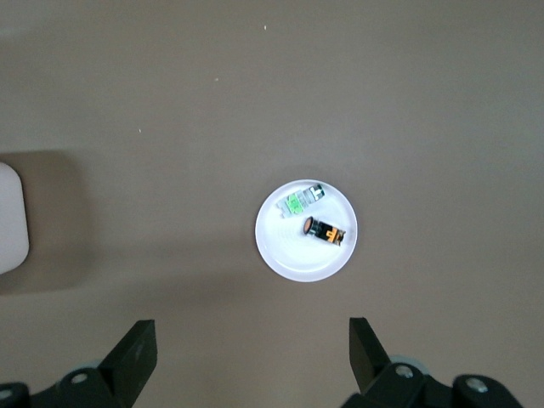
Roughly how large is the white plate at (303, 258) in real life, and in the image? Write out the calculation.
Actual size ≈ 18.5 cm
Opposite edges: (270, 266), (342, 194)
Size in pixels = sqrt((342 - 270)^2 + (266 - 194)^2) = 102 px
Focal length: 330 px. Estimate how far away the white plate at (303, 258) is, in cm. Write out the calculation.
Distance from the camera = focal length * actual size / size in pixels = 330 * 18.5 / 102 = 59.9 cm
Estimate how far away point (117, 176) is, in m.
0.597
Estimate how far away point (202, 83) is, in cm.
59.3
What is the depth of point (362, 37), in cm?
59.4
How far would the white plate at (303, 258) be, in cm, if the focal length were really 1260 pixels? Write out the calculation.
Distance from the camera = focal length * actual size / size in pixels = 1260 * 18.5 / 102 = 228.5 cm
